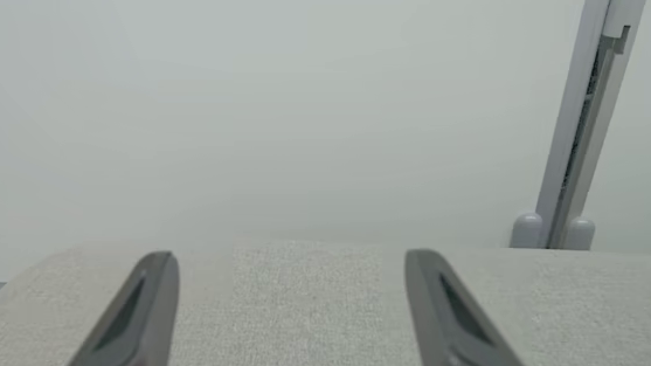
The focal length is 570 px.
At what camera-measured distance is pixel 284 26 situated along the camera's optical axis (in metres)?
0.714

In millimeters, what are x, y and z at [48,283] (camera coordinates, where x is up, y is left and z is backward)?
(-77, 212, -425)

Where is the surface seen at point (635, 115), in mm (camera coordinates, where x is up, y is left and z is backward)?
(87, -399, -754)

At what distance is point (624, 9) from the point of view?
2.309 ft

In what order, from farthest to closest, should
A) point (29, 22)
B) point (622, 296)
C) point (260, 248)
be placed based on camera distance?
point (29, 22), point (260, 248), point (622, 296)

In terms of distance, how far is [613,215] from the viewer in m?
0.811

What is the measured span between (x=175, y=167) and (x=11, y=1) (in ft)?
0.932

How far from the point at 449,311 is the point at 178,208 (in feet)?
2.519

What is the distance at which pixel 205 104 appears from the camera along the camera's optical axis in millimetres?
755

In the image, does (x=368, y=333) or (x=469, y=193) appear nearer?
(x=368, y=333)

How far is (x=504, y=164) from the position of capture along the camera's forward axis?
0.785 meters

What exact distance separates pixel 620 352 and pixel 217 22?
1.857ft

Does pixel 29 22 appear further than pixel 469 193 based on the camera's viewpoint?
No

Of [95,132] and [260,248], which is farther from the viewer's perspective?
[95,132]

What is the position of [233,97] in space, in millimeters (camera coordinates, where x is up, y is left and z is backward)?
(110, 120, -751)

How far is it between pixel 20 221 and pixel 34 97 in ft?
0.662

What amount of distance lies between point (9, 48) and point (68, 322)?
49.1 cm

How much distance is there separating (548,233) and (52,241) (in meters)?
0.735

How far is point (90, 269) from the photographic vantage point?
445mm

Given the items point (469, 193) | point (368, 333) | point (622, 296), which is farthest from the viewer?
point (469, 193)

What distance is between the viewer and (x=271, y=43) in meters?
0.723

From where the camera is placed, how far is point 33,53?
72.7 centimetres

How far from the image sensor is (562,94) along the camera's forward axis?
74.7 cm
